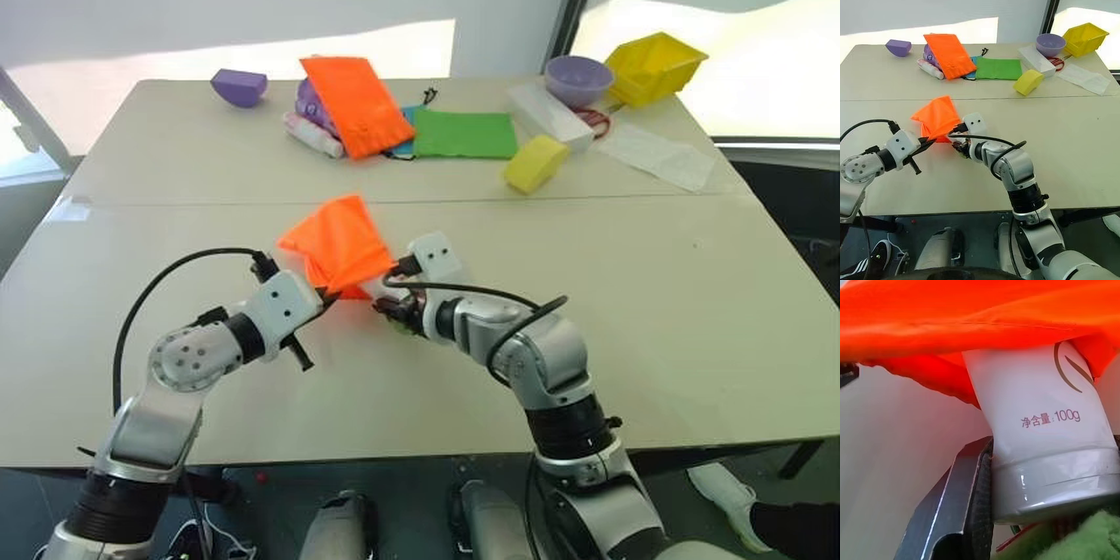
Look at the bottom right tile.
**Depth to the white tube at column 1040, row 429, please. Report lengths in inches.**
around 3.2 inches

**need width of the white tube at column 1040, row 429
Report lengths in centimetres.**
around 3.4 centimetres

